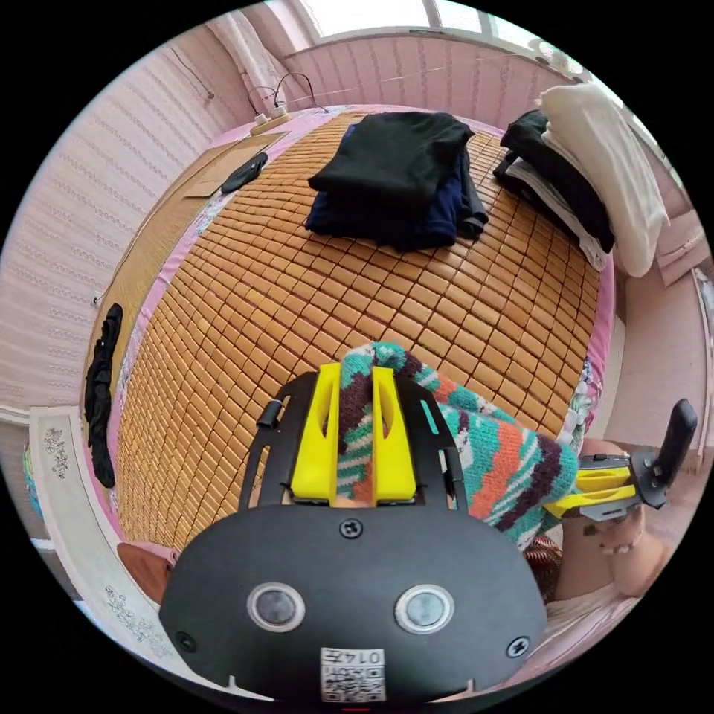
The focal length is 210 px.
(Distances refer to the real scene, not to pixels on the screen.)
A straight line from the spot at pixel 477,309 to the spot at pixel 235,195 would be five hundred eighty-two millimetres long.
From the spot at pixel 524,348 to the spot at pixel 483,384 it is seventy-one millimetres.
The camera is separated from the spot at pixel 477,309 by two hundred nineteen millimetres.
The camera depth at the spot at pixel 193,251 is three hundred forty-nine millimetres.
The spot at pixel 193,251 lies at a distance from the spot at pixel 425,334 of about five hundred twenty-eight millimetres.
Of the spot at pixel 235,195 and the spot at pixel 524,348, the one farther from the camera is the spot at pixel 235,195.
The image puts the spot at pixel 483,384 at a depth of two hundred nine millimetres.
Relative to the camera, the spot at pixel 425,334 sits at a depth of two hundred twenty-eight millimetres.
